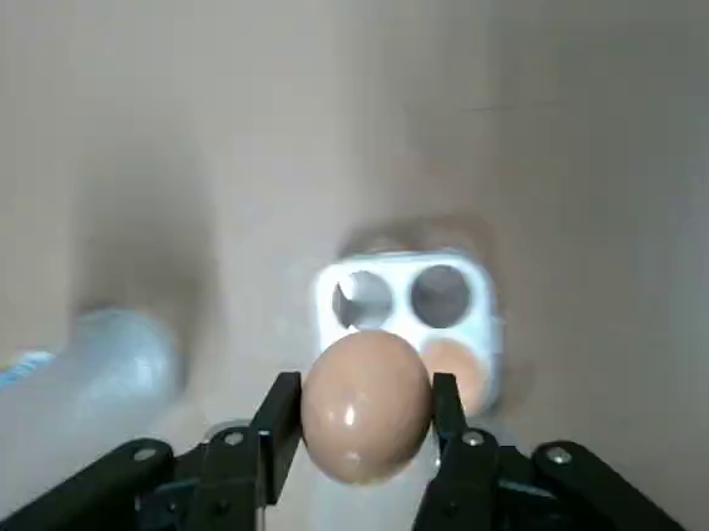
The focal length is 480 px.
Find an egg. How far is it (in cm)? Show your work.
Pixel: (364, 404)
Opposite edges: (366, 331), (366, 484)
Size in the image = 484 - 331 = 153 px
Real size ≈ 4.5 cm
Depth = focal length · real size / size in the image = 480 · 4.5 / 153 = 14.1 cm
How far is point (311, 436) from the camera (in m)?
0.138
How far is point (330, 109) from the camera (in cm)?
29.9
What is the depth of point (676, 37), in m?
0.280
